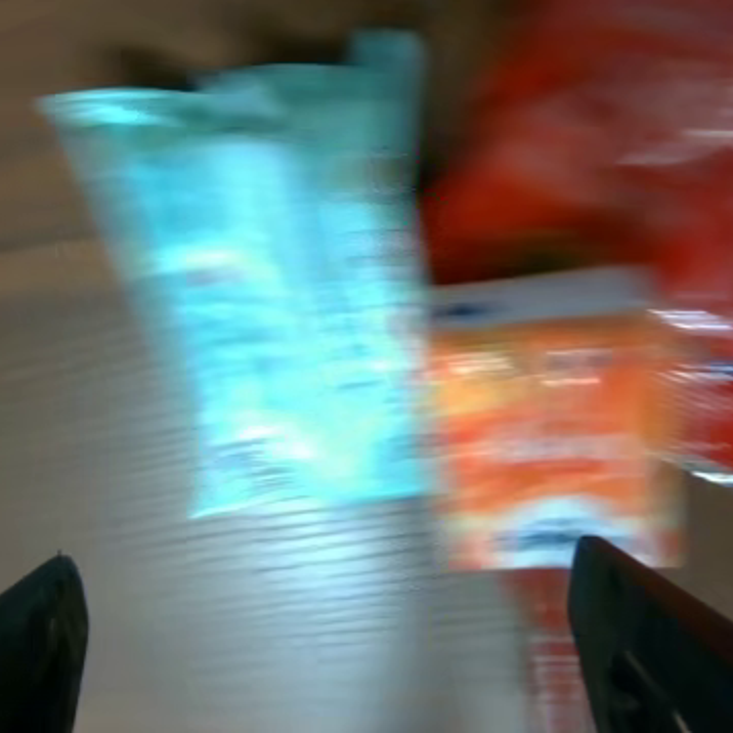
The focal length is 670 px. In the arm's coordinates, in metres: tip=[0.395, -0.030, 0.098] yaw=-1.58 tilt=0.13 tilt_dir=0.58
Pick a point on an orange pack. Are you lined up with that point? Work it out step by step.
Orange pack: pixel (555, 418)
Where the gripper would land: (335, 404)
Gap right in the picture ≈ 0.048 m
Gap up in the picture ≈ 0.007 m, after correcting for the viewing angle (in raw pixels, the point is below the landing spot)
Picture right, in the arm's axes = (cos(yaw), sin(yaw)) = (cos(-1.58), sin(-1.58)) = (-0.009, -1.000)
Picture up, in the arm's axes = (-sin(yaw), cos(yaw)) = (1.000, -0.009)
Move = gap right · picture right + gap up · picture up = 0.048 · (-0.009, -1.000) + 0.007 · (1.000, -0.009) = (0.007, -0.048) m
Goal = tip + move = (0.395, -0.030) + (0.007, -0.048) = (0.402, -0.078) m
Distance to move = √(0.007² + (-0.048)²) = 0.049 m
Lined up (within 0.02 m)? 0.049 ≥ 0.02, so no
